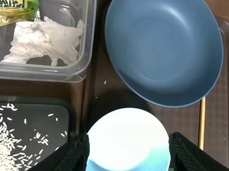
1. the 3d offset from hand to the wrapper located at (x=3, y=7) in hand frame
It's 14.7 cm left, 7.6 cm up and 13.2 cm forward.
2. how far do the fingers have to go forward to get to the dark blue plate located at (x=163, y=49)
20.7 cm in the pointing direction.
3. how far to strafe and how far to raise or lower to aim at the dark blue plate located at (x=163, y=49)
6.2 cm right and 0.9 cm up, then it's aligned.
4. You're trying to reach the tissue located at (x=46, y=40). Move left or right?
The answer is left.
